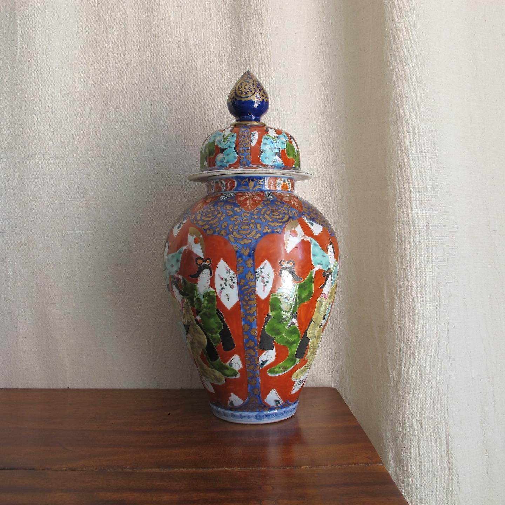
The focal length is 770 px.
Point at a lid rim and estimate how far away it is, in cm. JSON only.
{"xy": [250, 172], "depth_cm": 101.0}
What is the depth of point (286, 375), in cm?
101.2
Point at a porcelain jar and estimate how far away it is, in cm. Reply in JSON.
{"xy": [251, 268], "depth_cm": 95.6}
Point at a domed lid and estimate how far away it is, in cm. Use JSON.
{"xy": [249, 139], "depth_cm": 103.0}
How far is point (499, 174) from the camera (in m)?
1.17
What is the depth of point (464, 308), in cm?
112.7
